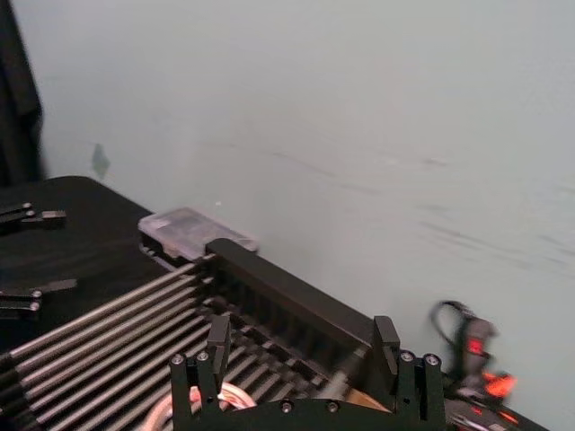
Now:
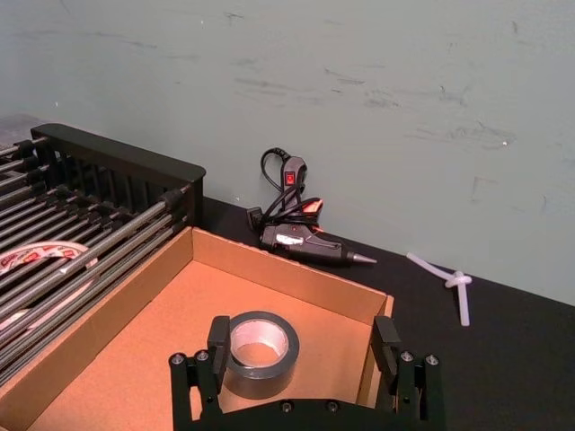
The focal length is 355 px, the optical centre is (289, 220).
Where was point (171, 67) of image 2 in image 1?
[346, 196]
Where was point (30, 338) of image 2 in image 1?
out of view
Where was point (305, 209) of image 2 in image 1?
[493, 388]
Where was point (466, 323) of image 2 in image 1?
out of view
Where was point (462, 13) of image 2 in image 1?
out of view
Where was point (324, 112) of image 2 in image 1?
[532, 280]
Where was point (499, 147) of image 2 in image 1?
out of view
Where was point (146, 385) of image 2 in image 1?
out of view
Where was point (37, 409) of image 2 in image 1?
out of view
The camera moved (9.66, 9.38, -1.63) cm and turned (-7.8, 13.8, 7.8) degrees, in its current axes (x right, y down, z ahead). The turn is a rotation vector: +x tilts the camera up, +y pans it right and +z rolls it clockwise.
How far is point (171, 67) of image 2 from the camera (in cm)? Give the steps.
Match in image 1: (346, 196)
Lens distortion: small
With the camera's turn undone = (346, 196) rotated by (7.8, -13.8, -7.8) degrees = (253, 145)
Parallax in x = 253 - 171 = 82 px
Pixels from centre = 253 - 289 = -36 px
Depth = (focal length * move right - pixels from centre * move ahead) / parallax = (355 * 9.66 - (-36) * (-1.63)) / 82 = (3429.3 - 58.68) / 82 = 3370.62 / 82 = 41.1 cm
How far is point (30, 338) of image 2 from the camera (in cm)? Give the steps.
Match in image 1: out of view, so can't triangulate
Depth ~ 21.8 cm
